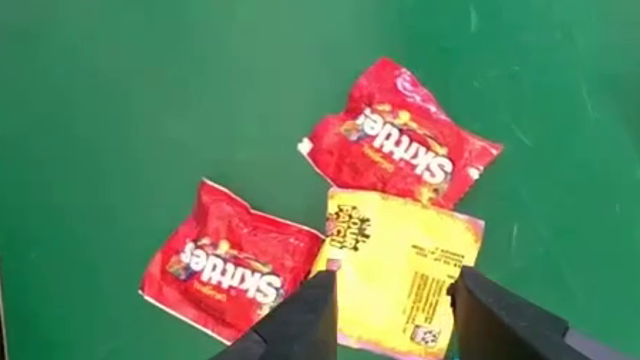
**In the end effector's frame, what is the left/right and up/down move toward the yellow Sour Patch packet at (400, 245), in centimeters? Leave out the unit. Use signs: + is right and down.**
[1.0, 3.9]

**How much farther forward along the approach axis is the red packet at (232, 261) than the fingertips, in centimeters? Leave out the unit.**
11.7

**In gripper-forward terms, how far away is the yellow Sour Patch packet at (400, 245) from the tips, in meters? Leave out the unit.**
0.109

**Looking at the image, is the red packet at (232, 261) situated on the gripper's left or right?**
left

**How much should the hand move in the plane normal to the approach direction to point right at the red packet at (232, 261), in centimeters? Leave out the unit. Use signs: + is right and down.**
[-7.5, 5.2]

